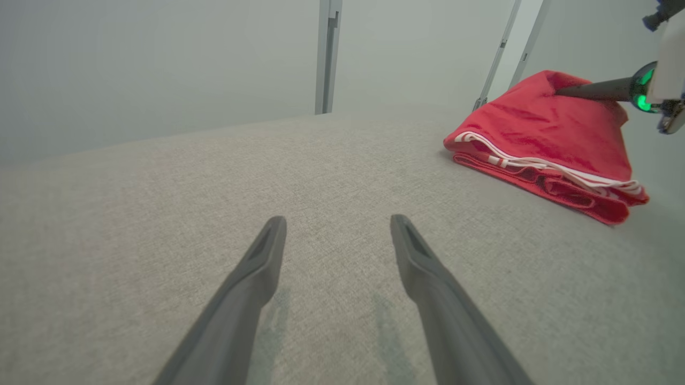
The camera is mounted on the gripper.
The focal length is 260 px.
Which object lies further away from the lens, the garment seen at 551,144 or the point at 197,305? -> garment seen at 551,144
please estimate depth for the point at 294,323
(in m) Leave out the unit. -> 0.113
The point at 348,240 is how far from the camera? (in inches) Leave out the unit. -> 6.2
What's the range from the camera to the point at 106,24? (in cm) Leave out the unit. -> 39.8
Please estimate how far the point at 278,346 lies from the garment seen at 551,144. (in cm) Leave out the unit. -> 30.4
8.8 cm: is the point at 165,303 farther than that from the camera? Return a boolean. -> true
